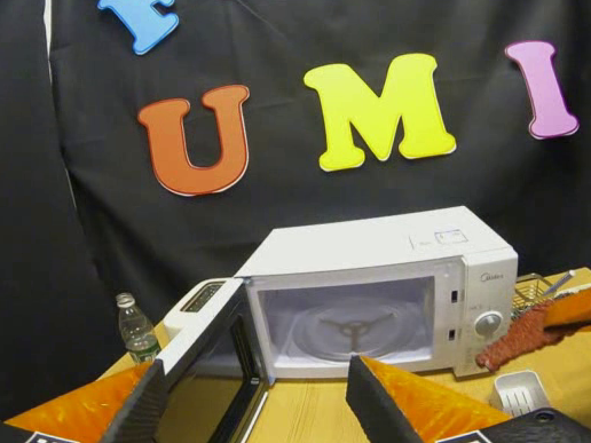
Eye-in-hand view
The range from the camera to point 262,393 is 520 mm.
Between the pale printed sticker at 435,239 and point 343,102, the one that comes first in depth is the pale printed sticker at 435,239.
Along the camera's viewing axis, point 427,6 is 742 mm out.
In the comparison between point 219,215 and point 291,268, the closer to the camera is point 291,268.
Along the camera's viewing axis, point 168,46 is 822 mm out.
